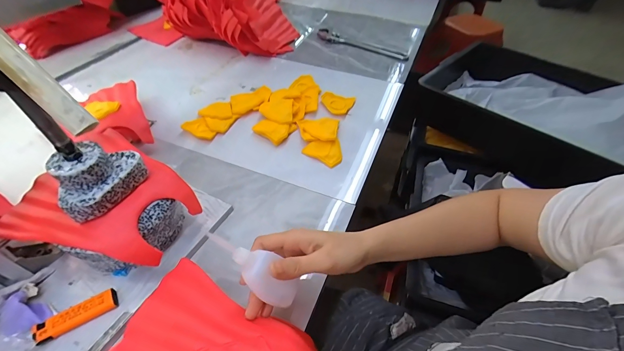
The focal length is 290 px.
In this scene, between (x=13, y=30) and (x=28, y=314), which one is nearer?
(x=28, y=314)

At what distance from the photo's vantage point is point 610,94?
0.656 m

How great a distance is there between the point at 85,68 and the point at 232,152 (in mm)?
561

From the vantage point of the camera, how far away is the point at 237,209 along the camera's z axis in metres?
0.457

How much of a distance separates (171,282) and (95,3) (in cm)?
97.5

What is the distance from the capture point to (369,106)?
33.41 inches

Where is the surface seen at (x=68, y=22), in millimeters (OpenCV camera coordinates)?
(-736, -461, 867)

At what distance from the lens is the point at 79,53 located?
84.9cm

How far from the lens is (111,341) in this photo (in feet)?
1.058

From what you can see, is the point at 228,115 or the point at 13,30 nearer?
the point at 228,115

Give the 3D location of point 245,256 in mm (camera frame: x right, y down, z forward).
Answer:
(-62, 76, 268)

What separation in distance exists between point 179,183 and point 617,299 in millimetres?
442

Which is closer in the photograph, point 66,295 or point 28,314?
point 28,314

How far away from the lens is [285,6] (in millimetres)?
1099

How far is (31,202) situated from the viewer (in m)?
0.366

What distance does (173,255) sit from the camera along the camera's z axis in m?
0.396

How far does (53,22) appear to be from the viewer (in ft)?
2.751

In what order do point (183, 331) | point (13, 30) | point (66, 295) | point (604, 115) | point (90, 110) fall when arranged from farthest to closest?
point (13, 30)
point (604, 115)
point (90, 110)
point (66, 295)
point (183, 331)

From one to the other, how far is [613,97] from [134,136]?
1.027 metres

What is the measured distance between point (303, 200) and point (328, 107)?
0.887 ft

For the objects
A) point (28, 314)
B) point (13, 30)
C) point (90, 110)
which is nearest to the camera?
point (28, 314)

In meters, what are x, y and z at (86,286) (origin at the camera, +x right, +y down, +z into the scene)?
(-0.285, 0.140, 0.362)

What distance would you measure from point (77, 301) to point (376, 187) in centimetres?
131.7
